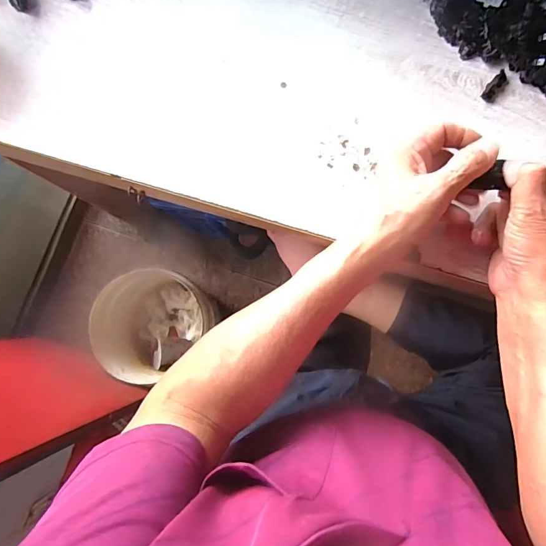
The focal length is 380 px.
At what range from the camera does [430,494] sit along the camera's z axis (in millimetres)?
276

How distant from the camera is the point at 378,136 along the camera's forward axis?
0.378m

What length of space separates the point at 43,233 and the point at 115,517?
129.5 cm

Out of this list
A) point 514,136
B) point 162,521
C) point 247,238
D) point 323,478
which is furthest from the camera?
point 247,238

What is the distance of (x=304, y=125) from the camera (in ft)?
1.274

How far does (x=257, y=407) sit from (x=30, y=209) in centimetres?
120.7

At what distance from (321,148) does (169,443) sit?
0.966 feet

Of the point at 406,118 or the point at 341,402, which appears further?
the point at 341,402

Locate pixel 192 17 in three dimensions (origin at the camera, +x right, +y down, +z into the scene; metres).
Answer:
(-0.078, -0.262, 0.412)

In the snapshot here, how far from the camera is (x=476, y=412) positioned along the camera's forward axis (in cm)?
46.1

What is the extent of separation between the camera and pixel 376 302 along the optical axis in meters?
0.539

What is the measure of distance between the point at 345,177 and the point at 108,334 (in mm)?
803

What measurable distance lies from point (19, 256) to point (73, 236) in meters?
0.262

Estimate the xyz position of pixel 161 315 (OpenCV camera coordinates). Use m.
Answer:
(-0.292, 0.117, 1.082)

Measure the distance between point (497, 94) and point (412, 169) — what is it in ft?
0.577

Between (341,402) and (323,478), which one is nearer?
(323,478)

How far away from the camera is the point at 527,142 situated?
13.89 inches

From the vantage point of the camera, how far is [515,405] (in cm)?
28.7

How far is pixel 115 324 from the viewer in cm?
100.1

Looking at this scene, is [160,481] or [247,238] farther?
[247,238]

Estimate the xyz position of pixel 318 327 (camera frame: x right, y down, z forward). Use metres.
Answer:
(0.042, 0.048, 0.330)

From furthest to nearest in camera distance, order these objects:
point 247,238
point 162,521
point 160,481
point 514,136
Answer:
point 247,238, point 514,136, point 160,481, point 162,521

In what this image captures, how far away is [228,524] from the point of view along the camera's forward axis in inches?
9.97
